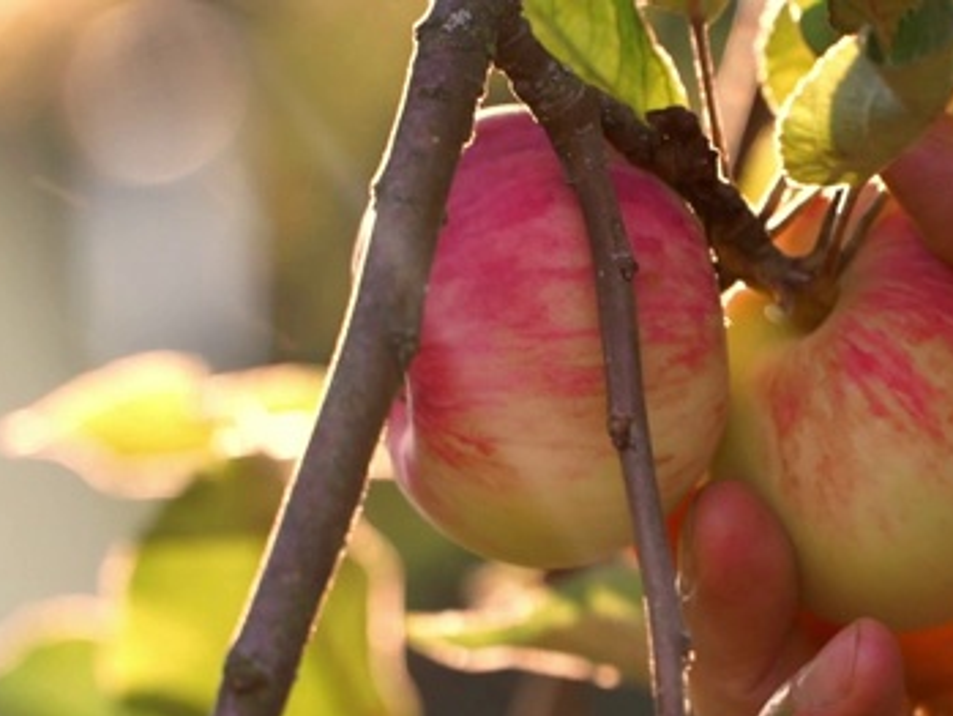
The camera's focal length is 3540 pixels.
The apple at [544, 359]: how long? around 2.9 inches
